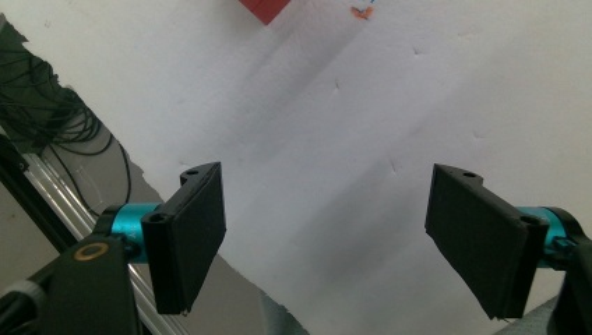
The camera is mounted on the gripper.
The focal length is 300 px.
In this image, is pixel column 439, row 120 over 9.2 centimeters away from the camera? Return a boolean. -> True
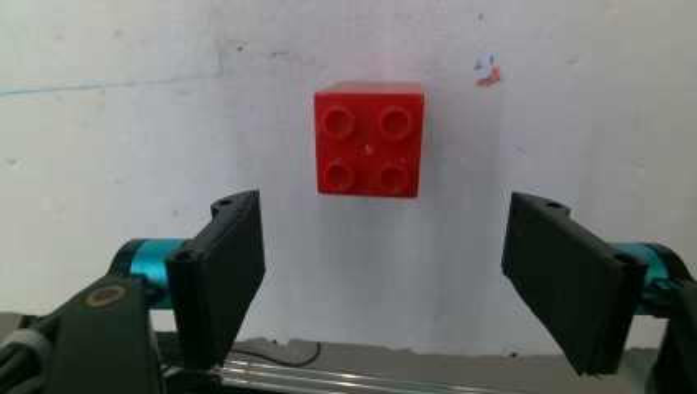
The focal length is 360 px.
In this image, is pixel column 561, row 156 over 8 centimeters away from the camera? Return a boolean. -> True
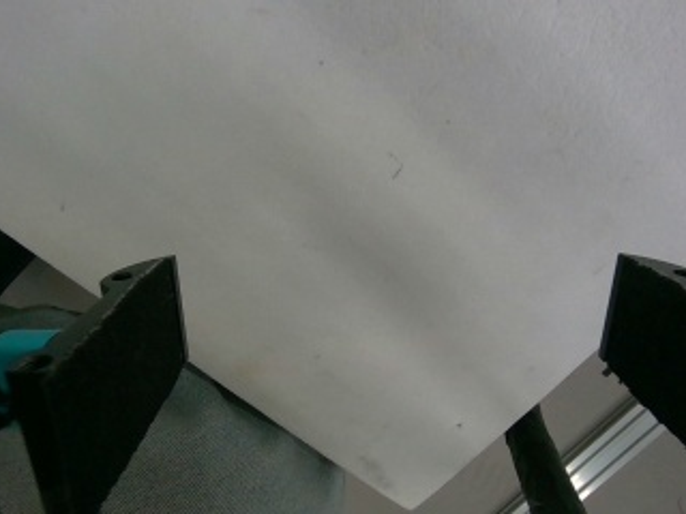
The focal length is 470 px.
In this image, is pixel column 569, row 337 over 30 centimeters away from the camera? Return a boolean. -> False
